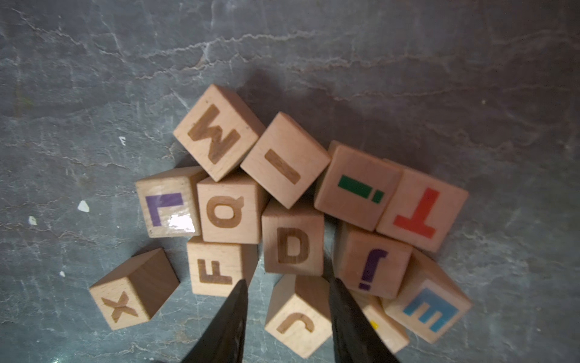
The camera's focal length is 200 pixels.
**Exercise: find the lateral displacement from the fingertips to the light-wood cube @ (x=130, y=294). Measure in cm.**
9.3 cm to the left

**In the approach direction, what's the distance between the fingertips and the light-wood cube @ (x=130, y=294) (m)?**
0.016 m

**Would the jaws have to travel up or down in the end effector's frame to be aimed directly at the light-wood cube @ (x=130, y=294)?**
down

